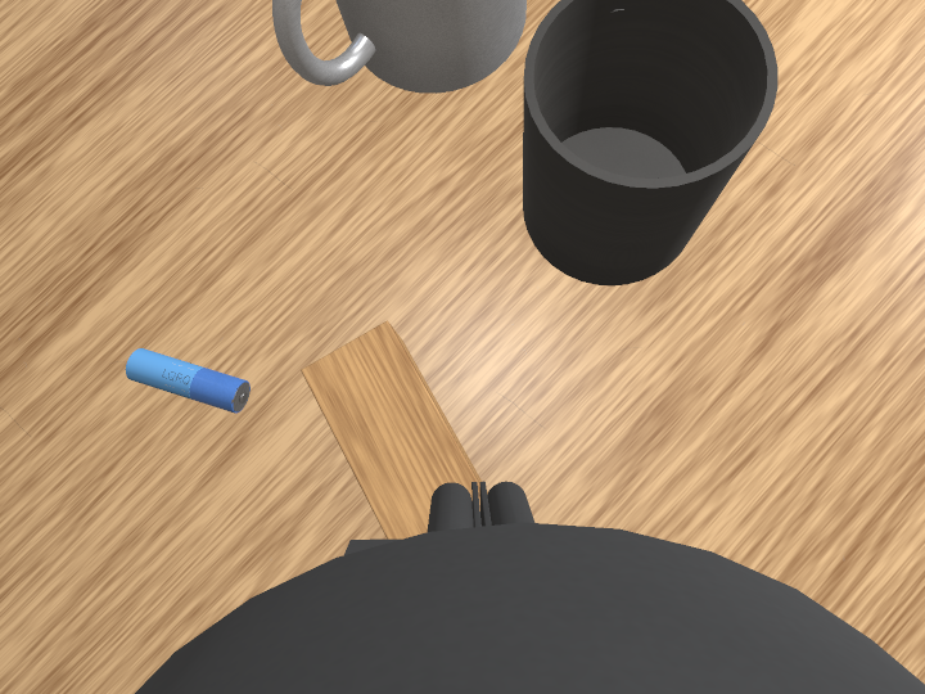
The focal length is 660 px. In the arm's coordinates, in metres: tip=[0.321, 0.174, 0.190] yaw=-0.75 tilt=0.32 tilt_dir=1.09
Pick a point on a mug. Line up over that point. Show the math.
Mug: at (640, 124)
Going straight down, the gripper lands at: (496, 504)
Offset right in the picture ≈ 0.066 m
Offset up in the picture ≈ 0.158 m
Picture right, in the arm's axes = (cos(yaw), sin(yaw)) = (cos(-0.75), sin(-0.75)) = (0.732, -0.682)
Picture up, in the arm's axes = (-sin(yaw), cos(yaw)) = (0.682, 0.732)
Move = offset right * picture right + offset up * picture up = 0.066 * (0.732, -0.682) + 0.158 * (0.682, 0.732) = (0.156, 0.071) m
Target = tip + move = (0.321, 0.174) + (0.156, 0.071) = (0.477, 0.245) m
Distance to move = sqrt(0.156^2 + 0.071^2) = 0.171 m
Lined up to begin with (within 0.02 m)? 0.171 >= 0.02, so no
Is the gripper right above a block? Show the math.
Block: at (389, 428)
Going straight down, the gripper lands at: (496, 504)
Offset right in the picture ≈ -0.037 m
Offset up in the picture ≈ 0.028 m
Picture right, in the arm's axes = (cos(yaw), sin(yaw)) = (cos(-0.75), sin(-0.75)) = (0.732, -0.682)
Picture up, in the arm's axes = (-sin(yaw), cos(yaw)) = (0.682, 0.732)
Move = offset right * picture right + offset up * picture up = -0.037 * (0.732, -0.682) + 0.028 * (0.682, 0.732) = (-0.008, 0.046) m
Target = tip + move = (0.321, 0.174) + (-0.008, 0.046) = (0.313, 0.220) m
Distance to move = sqrt((-0.008)^2 + 0.046^2) = 0.047 m
Lined up (within 0.02 m)? 0.047 >= 0.02, so no
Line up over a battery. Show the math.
Battery: at (188, 381)
Going straight down, the gripper lands at: (496, 504)
Offset right in the picture ≈ -0.125 m
Offset up in the picture ≈ 0.052 m
Picture right, in the arm's axes = (cos(yaw), sin(yaw)) = (cos(-0.75), sin(-0.75)) = (0.732, -0.682)
Picture up, in the arm's axes = (-sin(yaw), cos(yaw)) = (0.682, 0.732)
Move = offset right * picture right + offset up * picture up = -0.125 * (0.732, -0.682) + 0.052 * (0.682, 0.732) = (-0.056, 0.123) m
Target = tip + move = (0.321, 0.174) + (-0.056, 0.123) = (0.265, 0.297) m
Distance to move = sqrt((-0.056)^2 + 0.123^2) = 0.135 m
Lined up to begin with (within 0.02 m)? 0.135 >= 0.02, so no
